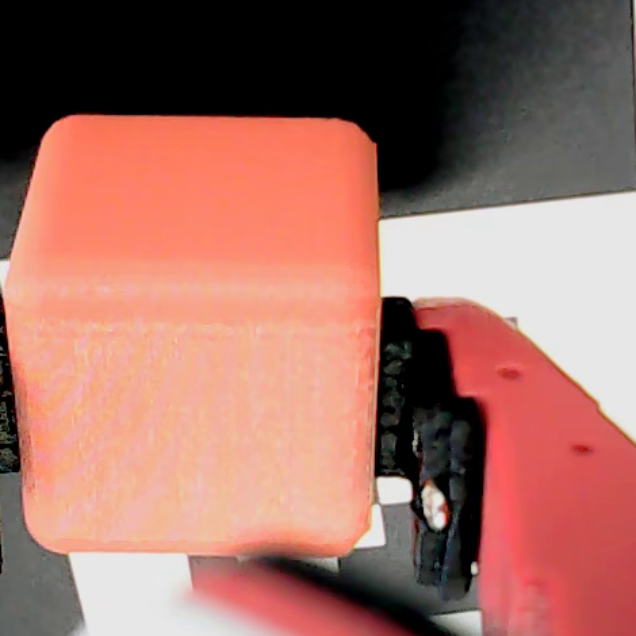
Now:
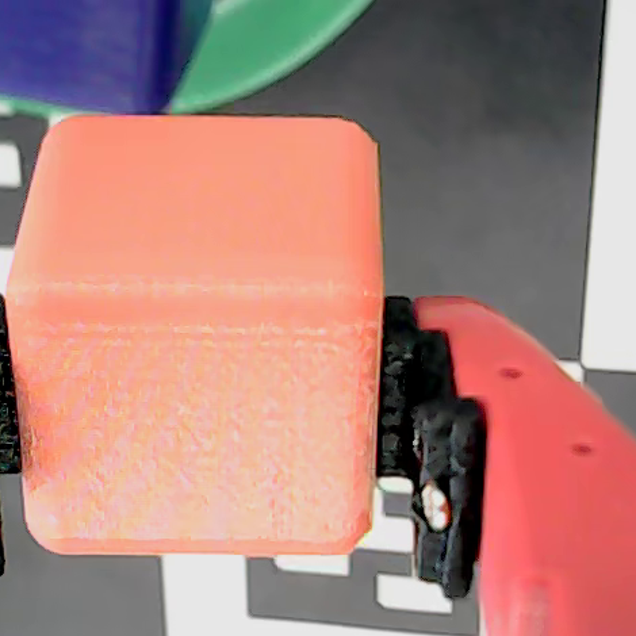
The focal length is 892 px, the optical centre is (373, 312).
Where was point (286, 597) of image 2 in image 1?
out of view
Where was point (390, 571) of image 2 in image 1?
out of view
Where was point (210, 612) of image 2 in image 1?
out of view
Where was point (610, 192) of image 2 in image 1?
out of view
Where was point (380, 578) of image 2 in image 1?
out of view
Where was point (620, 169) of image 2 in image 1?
out of view
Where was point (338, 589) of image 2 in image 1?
out of view
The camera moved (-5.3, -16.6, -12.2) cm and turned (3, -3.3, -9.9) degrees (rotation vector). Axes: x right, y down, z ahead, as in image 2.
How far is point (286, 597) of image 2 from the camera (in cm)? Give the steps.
Match in image 1: out of view, so can't triangulate
Depth ≈ 14.6 cm
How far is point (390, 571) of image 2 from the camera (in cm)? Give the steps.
Match in image 1: out of view, so can't triangulate
Depth ≈ 14.1 cm
